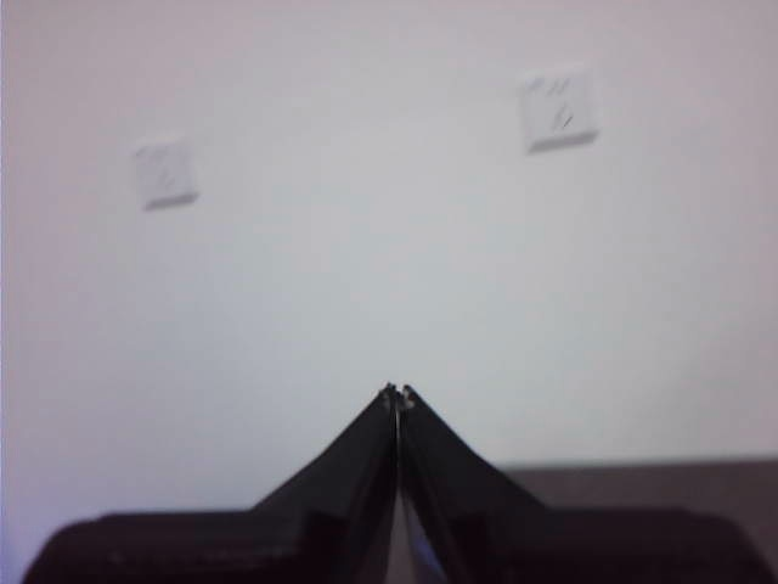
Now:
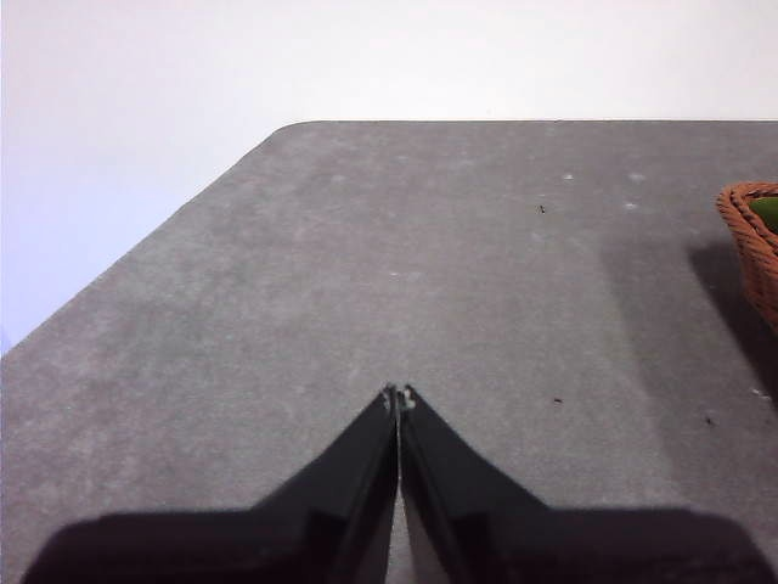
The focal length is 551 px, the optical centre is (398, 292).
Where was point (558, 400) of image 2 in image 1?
out of view
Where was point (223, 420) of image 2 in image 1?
out of view
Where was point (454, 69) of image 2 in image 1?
hidden
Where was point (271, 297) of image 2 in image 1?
out of view
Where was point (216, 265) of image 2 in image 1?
out of view
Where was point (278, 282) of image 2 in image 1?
out of view
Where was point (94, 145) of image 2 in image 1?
hidden
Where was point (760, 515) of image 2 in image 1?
out of view
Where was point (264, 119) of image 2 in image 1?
hidden
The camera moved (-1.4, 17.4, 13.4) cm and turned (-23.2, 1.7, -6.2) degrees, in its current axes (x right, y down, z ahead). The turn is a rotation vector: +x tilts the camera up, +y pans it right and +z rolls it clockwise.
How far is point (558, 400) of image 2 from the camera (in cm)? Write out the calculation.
Same point in image 1: out of view, so can't triangulate
Estimated depth ≈ 29.8 cm
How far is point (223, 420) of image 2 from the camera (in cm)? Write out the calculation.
Same point in image 1: out of view, so can't triangulate
Estimated depth ≈ 29.8 cm
